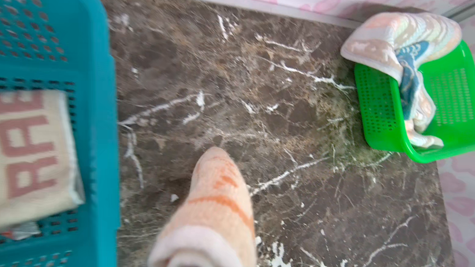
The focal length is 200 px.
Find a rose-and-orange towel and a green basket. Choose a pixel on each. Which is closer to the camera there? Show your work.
Rose-and-orange towel: pixel (15, 172), depth ≈ 21.0 cm
Green basket: pixel (449, 75), depth ≈ 55.2 cm
Comparison: 21.0 < 55.2
Closer to the camera: rose-and-orange towel
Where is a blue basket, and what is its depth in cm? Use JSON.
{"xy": [29, 25], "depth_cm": 19.2}
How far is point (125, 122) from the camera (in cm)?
27.2
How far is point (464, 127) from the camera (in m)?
0.53
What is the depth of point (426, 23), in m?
0.43
